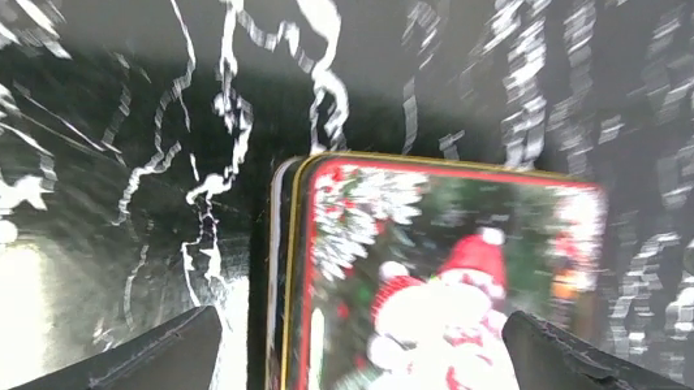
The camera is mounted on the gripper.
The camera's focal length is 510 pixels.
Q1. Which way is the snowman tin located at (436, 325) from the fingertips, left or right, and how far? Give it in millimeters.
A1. 34 millimeters to the right

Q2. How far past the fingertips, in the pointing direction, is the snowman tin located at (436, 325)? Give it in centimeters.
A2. 5.3 centimeters

